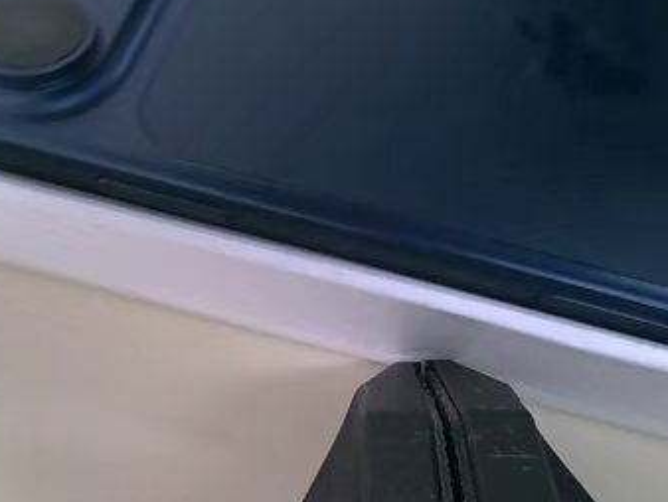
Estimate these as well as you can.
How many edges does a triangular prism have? A triangular prism has nine edges.
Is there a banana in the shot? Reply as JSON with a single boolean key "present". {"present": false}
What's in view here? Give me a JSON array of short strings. ["dark blue panel-like object", "white strip or edge", "beige surface", "black gripper jaws"]
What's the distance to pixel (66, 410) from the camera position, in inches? About 3.9 inches.
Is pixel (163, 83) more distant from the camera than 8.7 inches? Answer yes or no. No.
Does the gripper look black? Yes, the gripper at the bottom looks black.
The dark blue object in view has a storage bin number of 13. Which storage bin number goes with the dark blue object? Bin number 13
